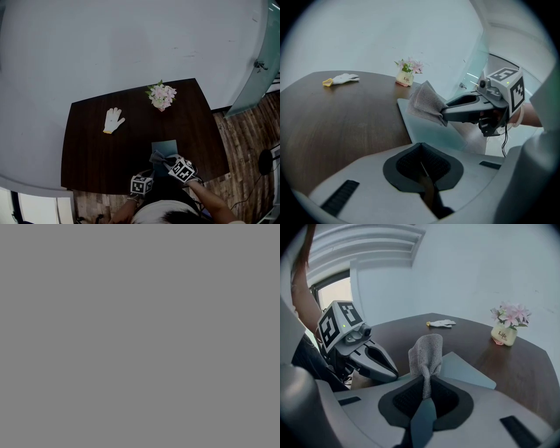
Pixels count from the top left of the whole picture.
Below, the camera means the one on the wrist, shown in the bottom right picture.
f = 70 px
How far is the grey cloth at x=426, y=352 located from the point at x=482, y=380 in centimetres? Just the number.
14.7
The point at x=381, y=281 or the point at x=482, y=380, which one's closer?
point at x=482, y=380
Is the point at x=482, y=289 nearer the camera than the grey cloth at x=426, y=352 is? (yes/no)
No
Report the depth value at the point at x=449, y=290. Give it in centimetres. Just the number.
67.1
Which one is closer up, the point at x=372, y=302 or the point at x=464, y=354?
point at x=464, y=354
